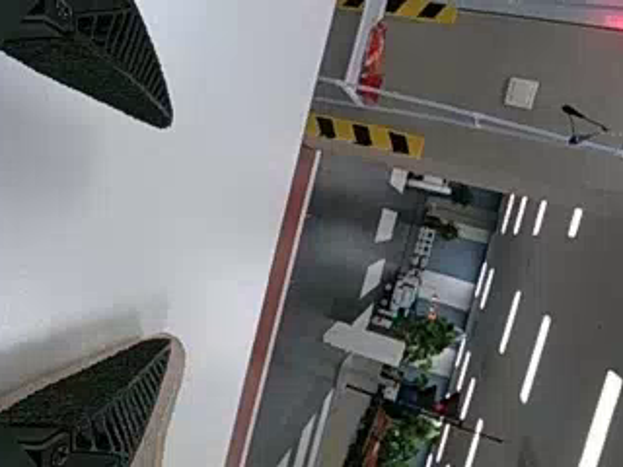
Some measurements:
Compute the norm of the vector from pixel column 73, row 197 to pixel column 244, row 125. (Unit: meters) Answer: ~0.181 m.
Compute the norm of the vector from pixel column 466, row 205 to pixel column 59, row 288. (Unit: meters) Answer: ~13.900 m.
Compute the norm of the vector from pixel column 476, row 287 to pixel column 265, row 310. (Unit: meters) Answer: ~11.423 m.
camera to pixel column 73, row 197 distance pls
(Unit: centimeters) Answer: ~24.0 cm.
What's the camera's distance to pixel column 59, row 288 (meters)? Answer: ~0.248 m.
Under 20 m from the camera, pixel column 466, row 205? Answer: Yes.
